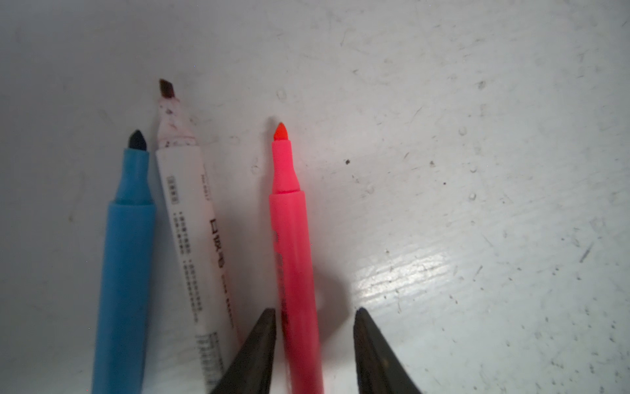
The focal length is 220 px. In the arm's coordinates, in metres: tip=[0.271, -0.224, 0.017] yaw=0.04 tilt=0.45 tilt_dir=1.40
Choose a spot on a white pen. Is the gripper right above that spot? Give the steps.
White pen: pixel (180, 160)
Going straight down, the gripper lands at: (313, 317)
Gap right in the image ≈ -0.050 m
Gap up in the image ≈ 0.062 m
Image right, in the arm's axes = (cos(yaw), sin(yaw)) = (cos(0.04), sin(0.04)) = (0.999, 0.040)
Image up, in the arm's axes = (-sin(yaw), cos(yaw)) = (-0.040, 0.999)
Move = gap right × image right + gap up × image up = -0.050 × (0.999, 0.040) + 0.062 × (-0.040, 0.999) = (-0.052, 0.060) m
Target = tip + move = (0.271, -0.224) + (-0.052, 0.060) = (0.219, -0.164) m
Distance to move = √((-0.052)² + 0.060²) = 0.079 m
Lined up (within 0.02 m)? 0.079 ≥ 0.02, so no
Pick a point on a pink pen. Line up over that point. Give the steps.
Pink pen: pixel (287, 199)
Going straight down, the gripper lands at: (313, 317)
Gap right in the image ≈ -0.011 m
Gap up in the image ≈ 0.048 m
Image right, in the arm's axes = (cos(yaw), sin(yaw)) = (cos(0.04), sin(0.04)) = (0.999, 0.040)
Image up, in the arm's axes = (-sin(yaw), cos(yaw)) = (-0.040, 0.999)
Move = gap right × image right + gap up × image up = -0.011 × (0.999, 0.040) + 0.048 × (-0.040, 0.999) = (-0.013, 0.048) m
Target = tip + move = (0.271, -0.224) + (-0.013, 0.048) = (0.258, -0.176) m
Distance to move = √((-0.013)² + 0.048²) = 0.050 m
Lined up before moving (within 0.02 m)? 0.050 ≥ 0.02, so no
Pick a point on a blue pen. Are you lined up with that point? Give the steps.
Blue pen: pixel (119, 353)
Going straight down, the gripper lands at: (313, 317)
Gap right in the image ≈ -0.076 m
Gap up in the image ≈ -0.008 m
Image right, in the arm's axes = (cos(yaw), sin(yaw)) = (cos(0.04), sin(0.04)) = (0.999, 0.040)
Image up, in the arm's axes = (-sin(yaw), cos(yaw)) = (-0.040, 0.999)
Move = gap right × image right + gap up × image up = -0.076 × (0.999, 0.040) + (-0.008) × (-0.040, 0.999) = (-0.076, -0.011) m
Target = tip + move = (0.271, -0.224) + (-0.076, -0.011) = (0.195, -0.235) m
Distance to move = √((-0.076)² + (-0.011)²) = 0.077 m
Lined up (within 0.02 m)? 0.077 ≥ 0.02, so no
